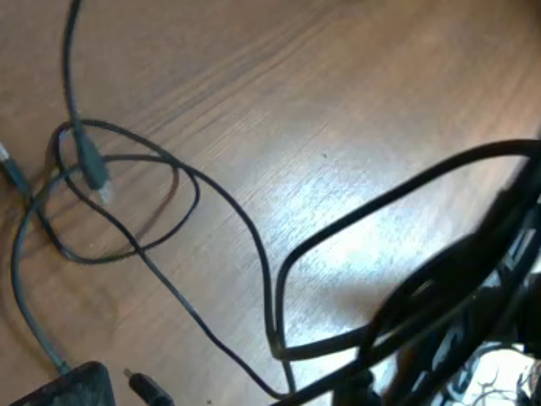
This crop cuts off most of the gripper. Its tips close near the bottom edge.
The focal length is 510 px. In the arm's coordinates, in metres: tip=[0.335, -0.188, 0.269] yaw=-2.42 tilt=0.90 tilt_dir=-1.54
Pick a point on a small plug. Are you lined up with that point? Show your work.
Small plug: at (142, 385)
Where the gripper would land if lowered vertically: (42, 334)
Offset right in the image ≈ 0.065 m
Offset up in the image ≈ -0.035 m
Image right, in the arm's axes = (cos(yaw), sin(yaw)) = (cos(-2.42), sin(-2.42)) = (-0.751, -0.661)
Image up, in the arm's axes = (-sin(yaw), cos(yaw)) = (0.661, -0.751)
Move = offset right × image right + offset up × image up = 0.065 × (-0.751, -0.661) + (-0.035) × (0.661, -0.751) = (-0.072, -0.017) m
New position = tip + move = (0.335, -0.188) + (-0.072, -0.017) = (0.263, -0.205) m
Length of the move = √((-0.072)² + (-0.017)²) = 0.074 m
Lined up (within 0.02 m)? 0.074 ≥ 0.02, so no
